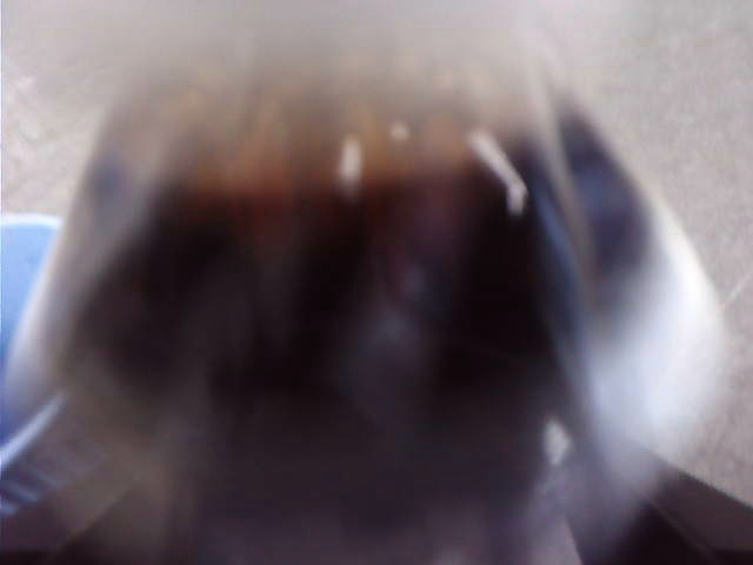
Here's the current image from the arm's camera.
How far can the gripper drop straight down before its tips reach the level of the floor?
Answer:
The tips are 9 cm up.
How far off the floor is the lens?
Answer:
It's 21 cm up.
